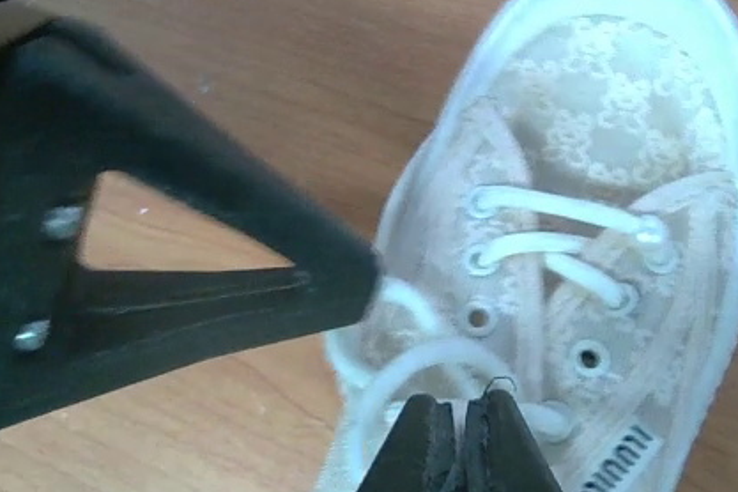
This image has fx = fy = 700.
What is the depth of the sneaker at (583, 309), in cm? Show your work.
True size ≈ 9.2 cm
Opposite edges: (380, 226), (724, 368)
Size in the image = √((724 − 380)² + (368 − 226)²) = 372 px
Depth = focal length × true size ÷ size in the image = 700 × 9.2 ÷ 372 = 17.3 cm
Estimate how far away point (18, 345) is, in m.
0.113
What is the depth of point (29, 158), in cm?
10.2
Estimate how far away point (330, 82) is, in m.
0.249
